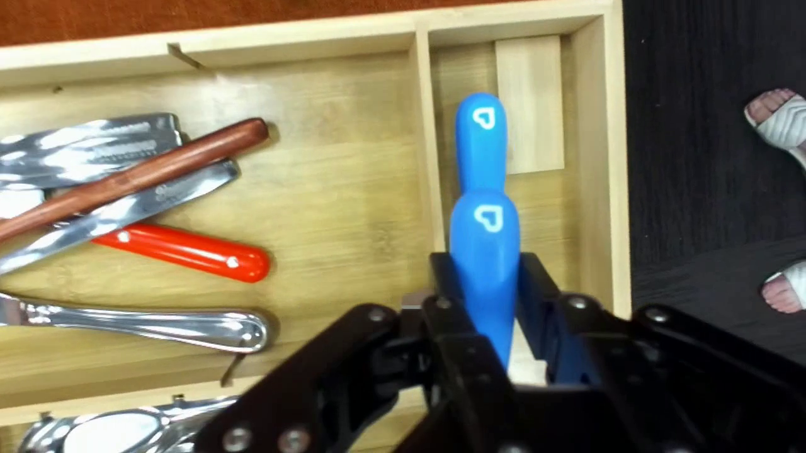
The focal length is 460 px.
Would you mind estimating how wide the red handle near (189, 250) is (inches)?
0.7
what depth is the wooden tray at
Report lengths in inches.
8.1
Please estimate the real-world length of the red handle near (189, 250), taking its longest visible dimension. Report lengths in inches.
3.0
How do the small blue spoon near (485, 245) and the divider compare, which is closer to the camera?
small blue spoon
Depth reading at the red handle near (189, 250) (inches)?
9.0
